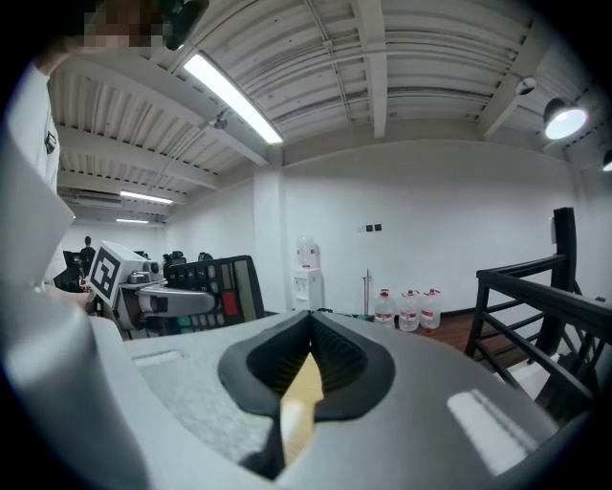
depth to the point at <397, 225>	173 centimeters
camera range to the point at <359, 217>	190 centimeters
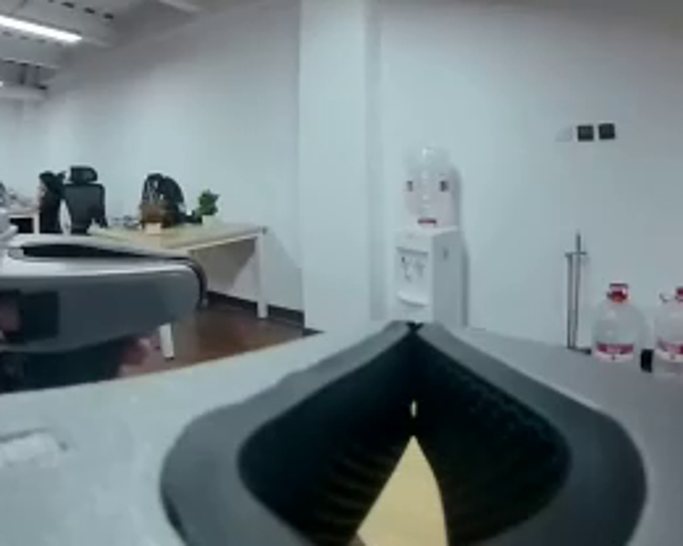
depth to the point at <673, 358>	157 centimeters
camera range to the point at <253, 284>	330 centimeters
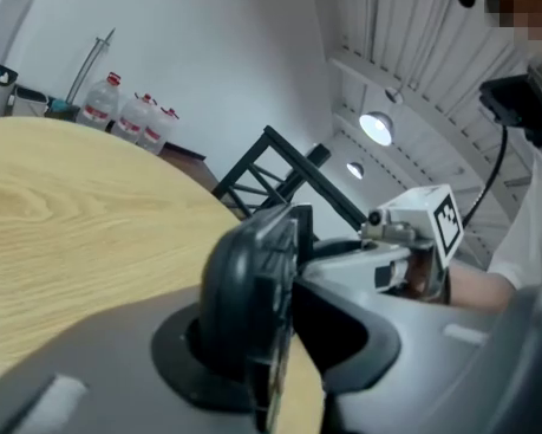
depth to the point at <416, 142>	260 centimeters
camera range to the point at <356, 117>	356 centimeters
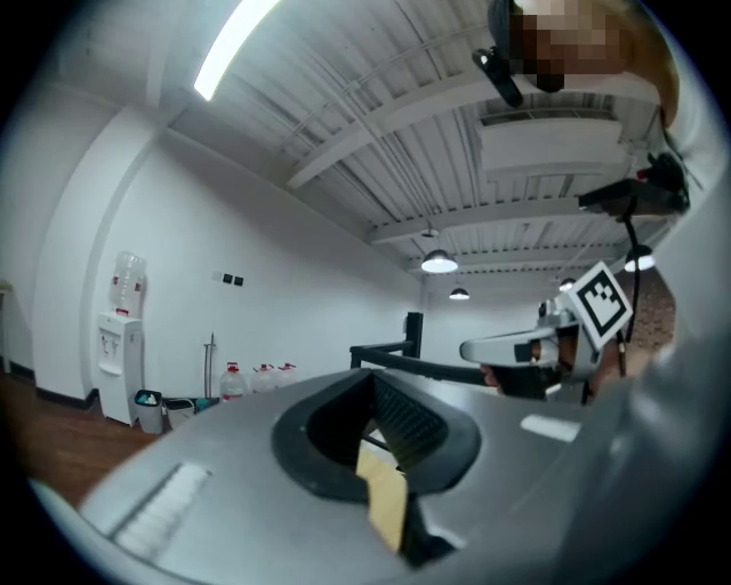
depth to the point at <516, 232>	263 centimeters
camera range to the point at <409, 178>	204 centimeters
